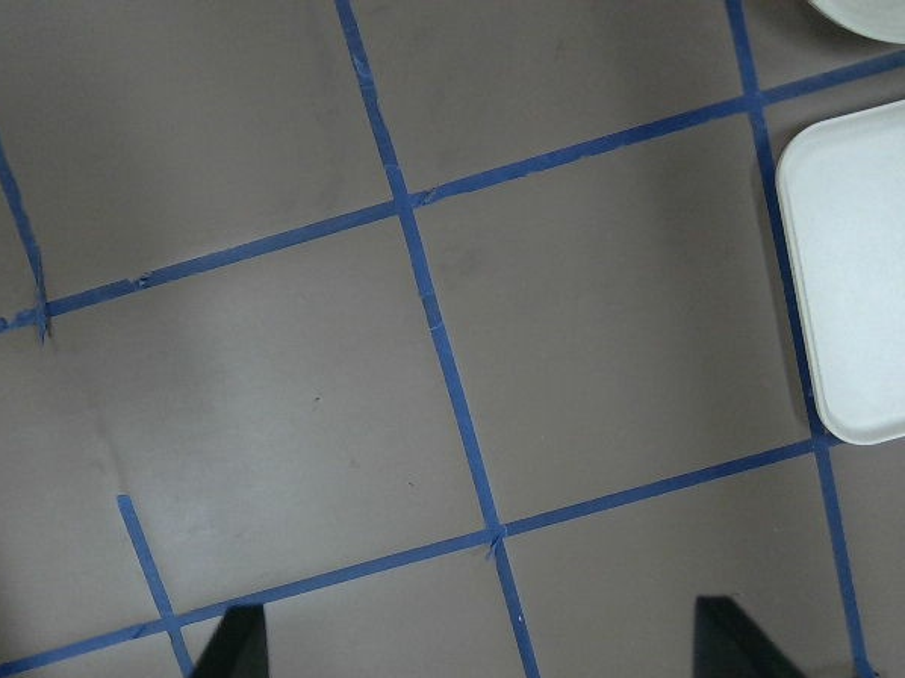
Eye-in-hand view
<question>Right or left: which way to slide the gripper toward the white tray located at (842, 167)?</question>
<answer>right</answer>
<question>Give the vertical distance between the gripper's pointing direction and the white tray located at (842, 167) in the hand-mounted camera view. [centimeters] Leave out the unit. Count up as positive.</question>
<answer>15.3</answer>
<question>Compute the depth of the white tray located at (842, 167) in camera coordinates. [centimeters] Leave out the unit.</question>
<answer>46.4</answer>
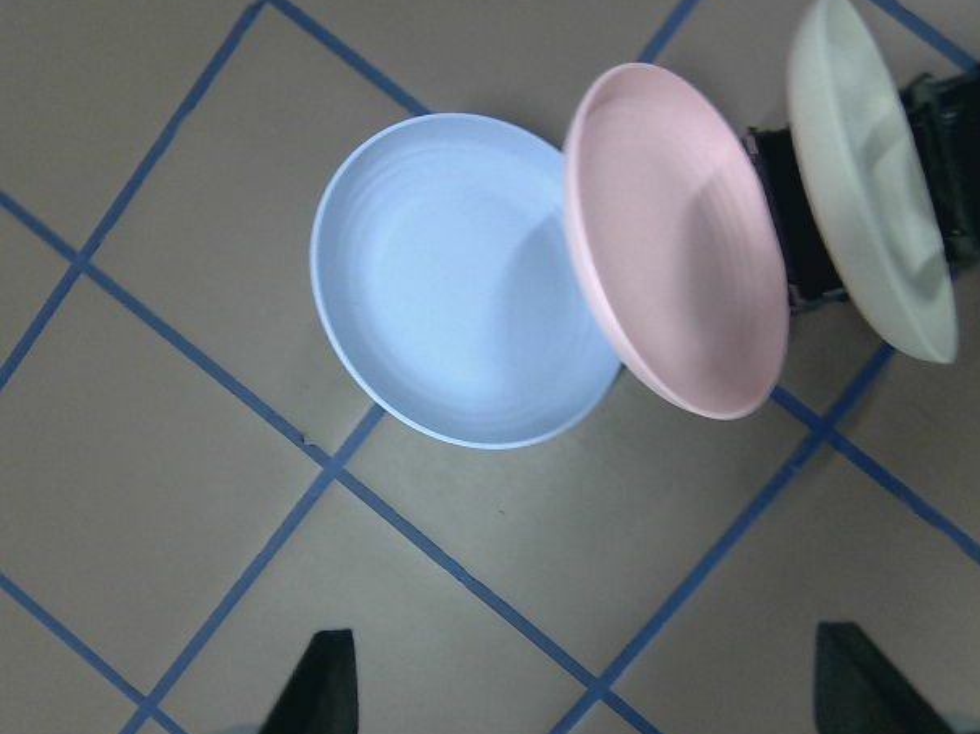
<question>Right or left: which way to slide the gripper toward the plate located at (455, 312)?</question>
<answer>left</answer>
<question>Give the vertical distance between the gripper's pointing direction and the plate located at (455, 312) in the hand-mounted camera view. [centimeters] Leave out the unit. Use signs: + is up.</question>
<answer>6.1</answer>
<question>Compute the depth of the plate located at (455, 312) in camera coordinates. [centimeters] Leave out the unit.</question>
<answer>44.5</answer>
